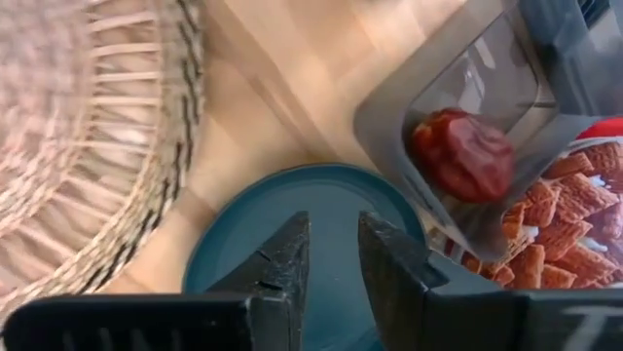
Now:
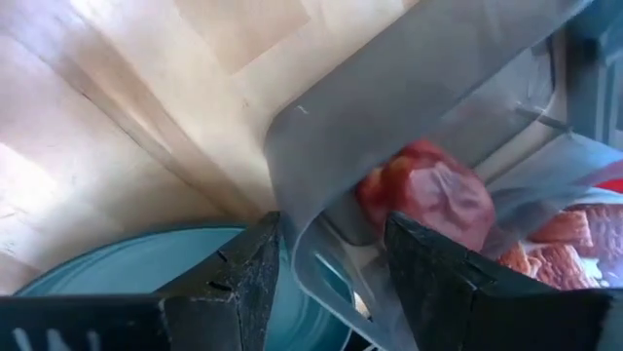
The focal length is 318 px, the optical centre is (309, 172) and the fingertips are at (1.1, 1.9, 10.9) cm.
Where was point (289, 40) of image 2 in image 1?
[365, 61]
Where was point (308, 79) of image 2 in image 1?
[377, 84]
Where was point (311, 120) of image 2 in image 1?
[381, 102]
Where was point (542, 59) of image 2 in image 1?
[525, 69]
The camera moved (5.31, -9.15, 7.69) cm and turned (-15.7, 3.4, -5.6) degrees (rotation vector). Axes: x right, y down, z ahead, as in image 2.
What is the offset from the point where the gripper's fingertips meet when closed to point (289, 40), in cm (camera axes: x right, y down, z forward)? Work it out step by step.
Match in image 1: (365, 61)
Lens distortion: small
With the camera's turn undone = (365, 61) rotated by (15.7, -3.4, 5.6) degrees = (369, -42)
Shift in y = -42 − 40 = -82 px
Pixels from centre = -42 − 172 = -214 px
Depth = (focal length × move down − pixels from centre × move ahead) ÷ shift = (318 × (-9.15) − (-214) × 7.69) ÷ (-82) = (-2909.7 − (-1645.66)) ÷ (-82) = -1264.04 ÷ (-82) = 15.4 cm
Right of the camera = (x − centre x) × depth ÷ focal length = (289 − 309) × 15.4 ÷ 318 = -1.0 cm
Down from the camera = (y − centre y) × depth ÷ focal length = (40 − 172) × 15.4 ÷ 318 = -6.4 cm
Offset = (right, down, depth) − fingertips = (-1.0, -6.4, 15.4) − (1.1, 1.9, 10.9) = (-2.1, -8.3, 4.5) cm
Between the fingers? no
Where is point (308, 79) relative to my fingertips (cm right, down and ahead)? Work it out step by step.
Match in image 1: (377, 84)
Lens distortion: small
With the camera's turn undone = (377, 84) rotated by (15.7, -3.4, 5.6) degrees = (378, -11)
Shift in y = -11 − 79 = -90 px
Pixels from centre = -11 − 172 = -183 px
Depth = (focal length × move down − pixels from centre × move ahead) ÷ shift = (318 × (-9.15) − (-183) × 7.69) ÷ (-90) = (-2909.7 − (-1407.27)) ÷ (-90) = -1502.43 ÷ (-90) = 16.7 cm
Right of the camera = (x − centre x) × depth ÷ focal length = (308 − 309) × 16.7 ÷ 318 = -0.1 cm
Down from the camera = (y − centre y) × depth ÷ focal length = (79 − 172) × 16.7 ÷ 318 = -4.9 cm
Offset = (right, down, depth) − fingertips = (-0.1, -4.9, 16.7) − (1.1, 1.9, 10.9) = (-1.2, -6.8, 5.8) cm
Between the fingers? no
